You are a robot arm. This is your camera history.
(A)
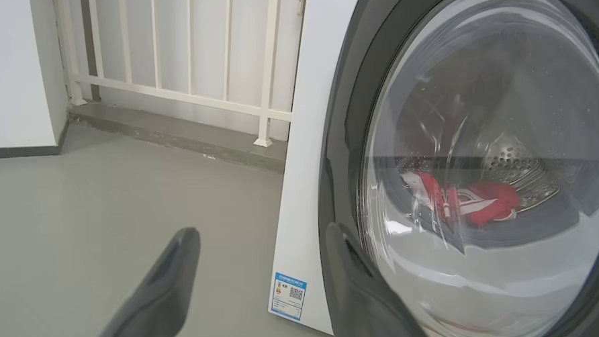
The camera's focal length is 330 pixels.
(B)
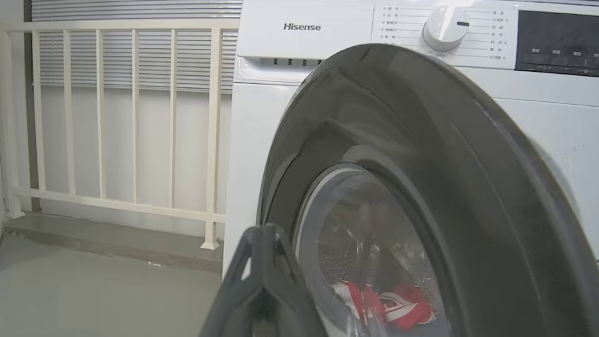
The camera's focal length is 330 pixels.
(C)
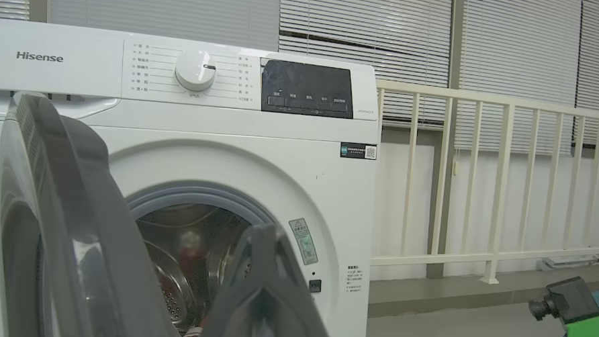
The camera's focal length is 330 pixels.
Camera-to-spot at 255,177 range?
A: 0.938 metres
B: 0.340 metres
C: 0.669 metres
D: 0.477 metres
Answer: D
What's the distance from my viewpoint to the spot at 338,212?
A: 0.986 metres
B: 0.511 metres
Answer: B
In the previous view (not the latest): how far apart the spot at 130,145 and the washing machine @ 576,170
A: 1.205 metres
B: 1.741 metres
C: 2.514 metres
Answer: A
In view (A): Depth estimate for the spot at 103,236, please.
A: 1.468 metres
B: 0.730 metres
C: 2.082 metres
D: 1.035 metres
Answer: B
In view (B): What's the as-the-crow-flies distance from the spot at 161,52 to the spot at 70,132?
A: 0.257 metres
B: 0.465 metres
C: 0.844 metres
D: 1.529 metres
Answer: B
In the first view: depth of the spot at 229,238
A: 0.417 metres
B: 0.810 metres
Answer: B
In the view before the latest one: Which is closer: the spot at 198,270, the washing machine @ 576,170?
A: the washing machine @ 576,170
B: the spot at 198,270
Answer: A
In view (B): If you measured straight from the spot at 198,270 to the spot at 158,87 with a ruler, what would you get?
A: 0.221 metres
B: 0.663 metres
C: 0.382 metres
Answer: B
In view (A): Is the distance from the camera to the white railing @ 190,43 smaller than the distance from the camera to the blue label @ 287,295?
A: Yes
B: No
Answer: B
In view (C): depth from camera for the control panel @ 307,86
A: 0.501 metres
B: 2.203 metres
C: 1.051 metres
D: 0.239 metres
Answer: A
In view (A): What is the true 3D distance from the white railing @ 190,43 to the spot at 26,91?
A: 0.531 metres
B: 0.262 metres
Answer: A
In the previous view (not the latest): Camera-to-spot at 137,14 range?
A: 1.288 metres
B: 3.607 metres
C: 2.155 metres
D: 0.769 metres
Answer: A
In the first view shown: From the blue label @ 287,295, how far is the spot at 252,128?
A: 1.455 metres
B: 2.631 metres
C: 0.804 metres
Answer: C
